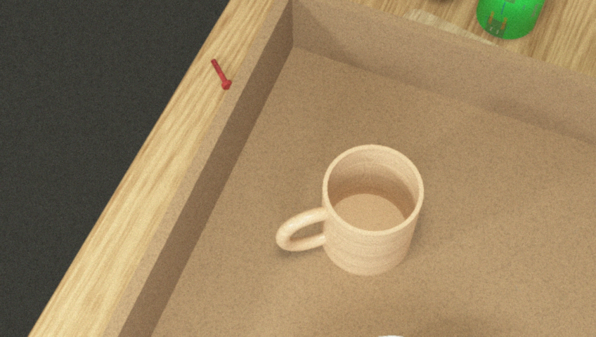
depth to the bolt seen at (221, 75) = 71.6 cm
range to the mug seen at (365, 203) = 66.0 cm
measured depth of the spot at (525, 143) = 68.9 cm
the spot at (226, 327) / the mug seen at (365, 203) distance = 14.3 cm
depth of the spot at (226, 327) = 62.0 cm
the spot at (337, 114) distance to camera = 70.2 cm
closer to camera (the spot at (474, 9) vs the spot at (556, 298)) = The spot at (556, 298)
